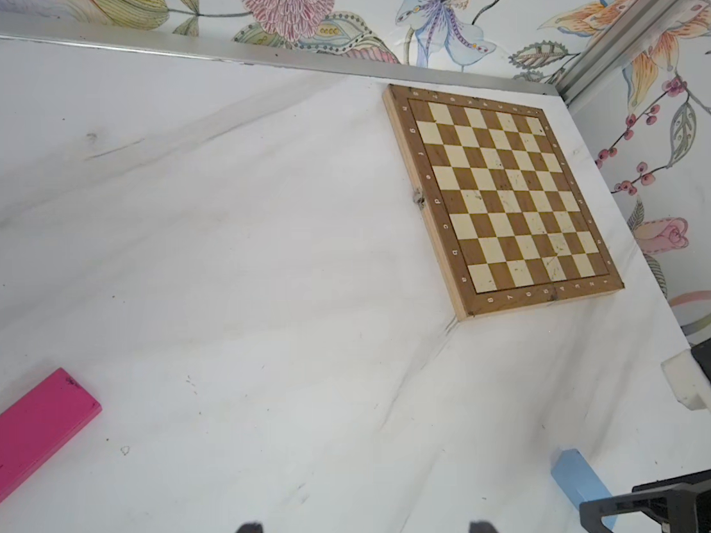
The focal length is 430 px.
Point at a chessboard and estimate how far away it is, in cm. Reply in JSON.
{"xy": [502, 197], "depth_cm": 45.3}
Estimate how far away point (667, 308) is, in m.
0.547
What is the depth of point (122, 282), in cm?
27.3
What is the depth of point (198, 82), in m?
0.354
